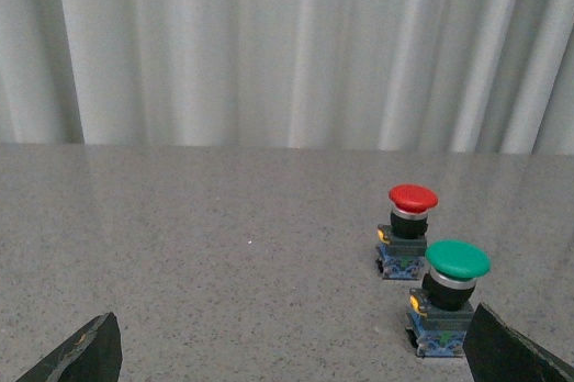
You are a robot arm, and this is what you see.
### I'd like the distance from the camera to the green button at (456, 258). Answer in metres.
0.266

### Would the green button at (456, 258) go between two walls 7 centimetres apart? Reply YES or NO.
YES.

